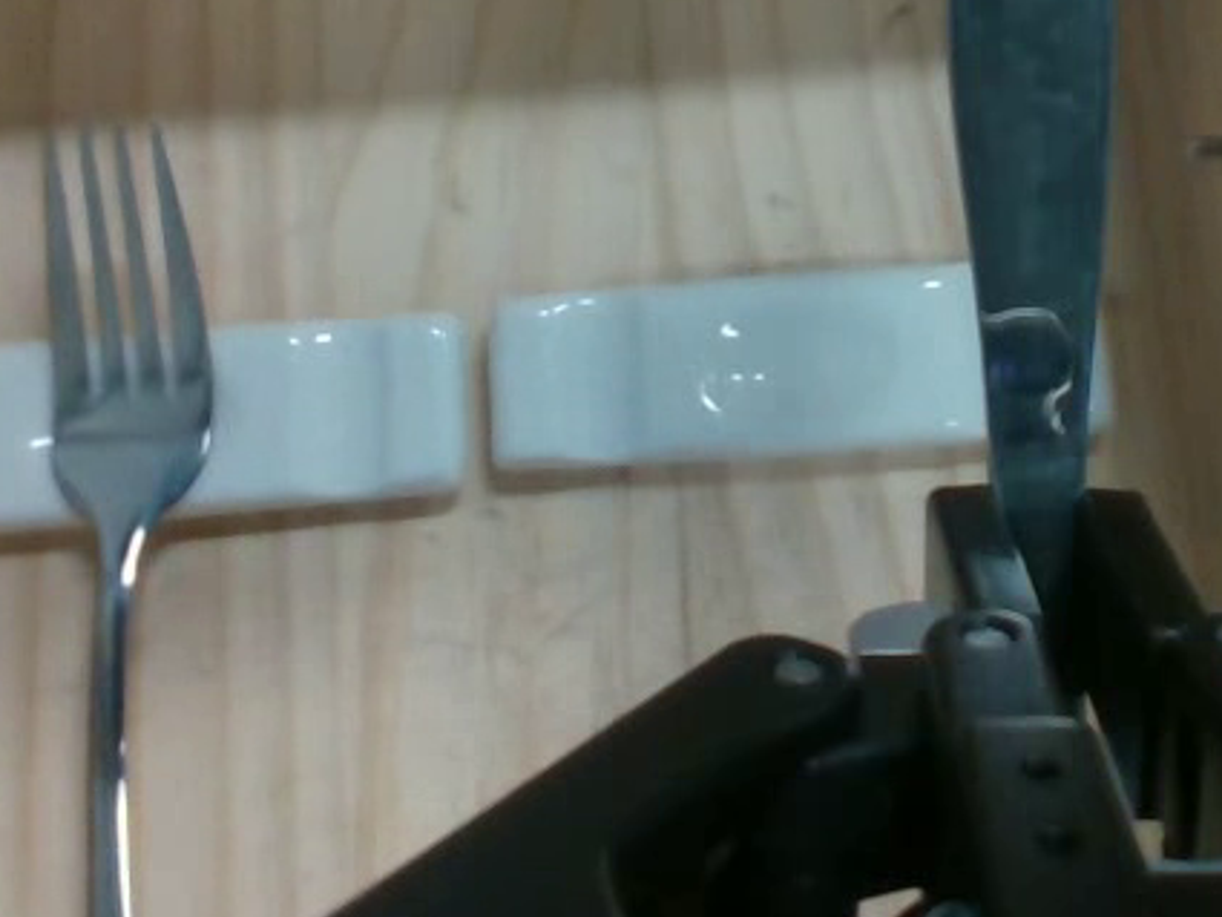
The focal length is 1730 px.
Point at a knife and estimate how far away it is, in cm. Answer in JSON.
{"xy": [1030, 73], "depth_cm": 16.9}
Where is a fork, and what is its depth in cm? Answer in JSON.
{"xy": [119, 449], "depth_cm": 31.0}
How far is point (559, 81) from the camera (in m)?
0.343
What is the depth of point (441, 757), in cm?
30.7
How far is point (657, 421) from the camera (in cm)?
31.5
